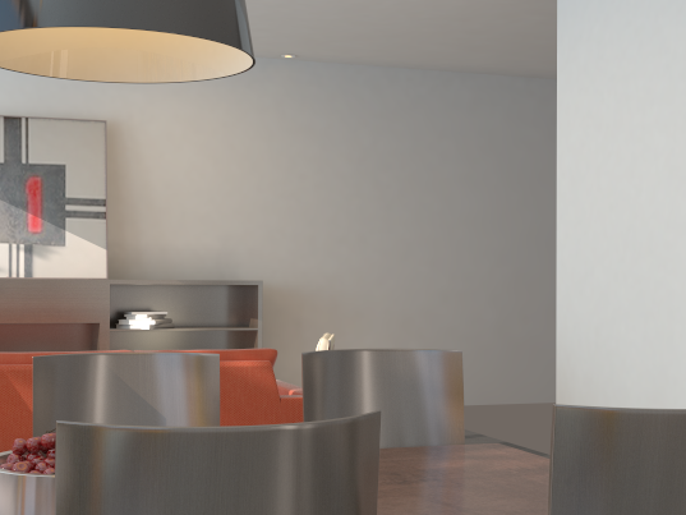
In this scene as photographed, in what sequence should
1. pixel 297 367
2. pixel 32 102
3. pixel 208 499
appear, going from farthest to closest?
pixel 297 367 > pixel 32 102 > pixel 208 499

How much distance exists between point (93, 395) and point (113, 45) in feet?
3.13

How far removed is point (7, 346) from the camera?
8.73m

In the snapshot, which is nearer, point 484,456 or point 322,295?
point 484,456

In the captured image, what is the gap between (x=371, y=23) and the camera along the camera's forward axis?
8.72 metres

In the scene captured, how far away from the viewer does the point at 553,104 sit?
11.0 meters

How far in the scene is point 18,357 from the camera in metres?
4.81

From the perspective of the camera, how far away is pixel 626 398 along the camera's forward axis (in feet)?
20.7

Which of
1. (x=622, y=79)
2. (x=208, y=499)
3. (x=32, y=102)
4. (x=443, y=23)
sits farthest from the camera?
(x=32, y=102)

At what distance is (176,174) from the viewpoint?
9838mm

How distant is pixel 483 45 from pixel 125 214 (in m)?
3.35

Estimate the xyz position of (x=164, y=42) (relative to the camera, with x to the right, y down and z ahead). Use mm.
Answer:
(-399, -478, 2529)

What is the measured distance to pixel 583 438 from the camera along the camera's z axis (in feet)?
5.80

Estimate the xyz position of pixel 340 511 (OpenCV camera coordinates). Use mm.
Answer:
(-4, 358, 1598)

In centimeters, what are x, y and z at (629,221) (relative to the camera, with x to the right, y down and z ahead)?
(160, -20, 631)

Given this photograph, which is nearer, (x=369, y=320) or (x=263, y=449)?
(x=263, y=449)

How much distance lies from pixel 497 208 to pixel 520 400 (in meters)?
1.85

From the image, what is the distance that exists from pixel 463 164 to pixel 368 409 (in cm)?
767

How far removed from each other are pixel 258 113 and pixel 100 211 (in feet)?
5.59

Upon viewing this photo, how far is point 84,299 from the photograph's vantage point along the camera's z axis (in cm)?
891

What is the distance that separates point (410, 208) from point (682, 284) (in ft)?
16.0

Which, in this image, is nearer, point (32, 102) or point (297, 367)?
point (32, 102)

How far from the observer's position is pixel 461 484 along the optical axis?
8.21ft
